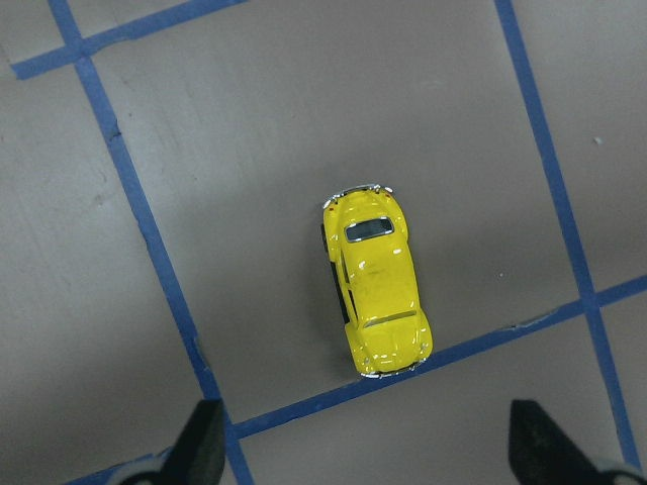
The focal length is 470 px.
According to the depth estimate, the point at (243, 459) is 11 inches from the camera.
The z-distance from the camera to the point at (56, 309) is 11 inches.
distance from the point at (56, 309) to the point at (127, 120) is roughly 5 inches
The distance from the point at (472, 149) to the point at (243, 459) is 9 inches.
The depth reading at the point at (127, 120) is 10 inches.
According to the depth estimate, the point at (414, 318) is 10 inches from the camera.
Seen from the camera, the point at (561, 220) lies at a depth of 11 inches.
